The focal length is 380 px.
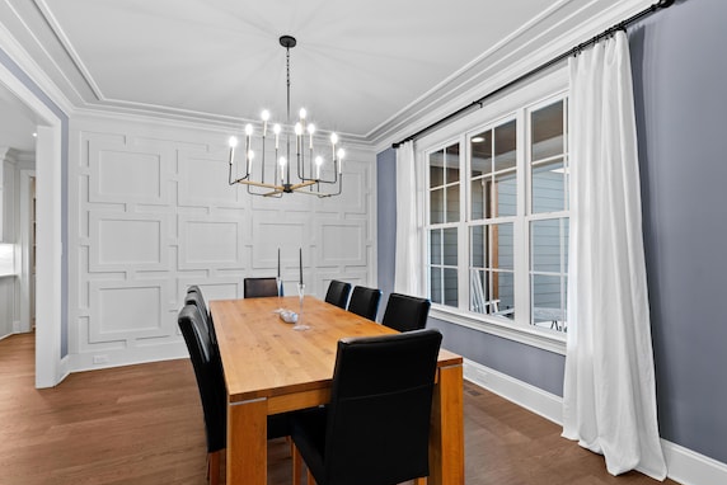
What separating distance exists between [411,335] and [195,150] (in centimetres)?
388

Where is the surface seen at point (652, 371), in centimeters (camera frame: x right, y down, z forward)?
(160, 71, 213)

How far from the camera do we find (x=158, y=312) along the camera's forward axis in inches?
164

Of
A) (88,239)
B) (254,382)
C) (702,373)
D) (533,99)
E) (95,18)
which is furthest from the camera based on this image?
(88,239)

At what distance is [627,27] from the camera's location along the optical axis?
2.28 m

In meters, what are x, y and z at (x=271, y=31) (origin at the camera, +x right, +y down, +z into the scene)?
(-0.63, -1.44, 2.55)

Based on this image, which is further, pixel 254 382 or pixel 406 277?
pixel 406 277

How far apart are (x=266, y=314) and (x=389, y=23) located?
2.22 metres

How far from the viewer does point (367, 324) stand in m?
2.49

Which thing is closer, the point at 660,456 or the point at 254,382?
the point at 254,382

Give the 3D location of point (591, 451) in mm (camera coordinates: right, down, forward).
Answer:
(1399, 1284, 2360)

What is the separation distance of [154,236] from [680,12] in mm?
4688

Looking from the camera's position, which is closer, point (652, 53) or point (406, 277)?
point (652, 53)

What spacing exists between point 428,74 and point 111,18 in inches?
92.8

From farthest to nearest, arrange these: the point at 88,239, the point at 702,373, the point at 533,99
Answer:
the point at 88,239 > the point at 533,99 > the point at 702,373

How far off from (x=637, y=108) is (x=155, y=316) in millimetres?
4649

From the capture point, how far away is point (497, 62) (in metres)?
2.99

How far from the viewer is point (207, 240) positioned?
4372 millimetres

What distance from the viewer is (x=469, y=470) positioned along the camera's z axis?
2183mm

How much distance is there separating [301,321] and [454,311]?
1.87 metres

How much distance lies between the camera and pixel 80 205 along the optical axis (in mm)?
3840

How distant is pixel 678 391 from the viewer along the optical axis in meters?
2.09

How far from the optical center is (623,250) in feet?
7.25
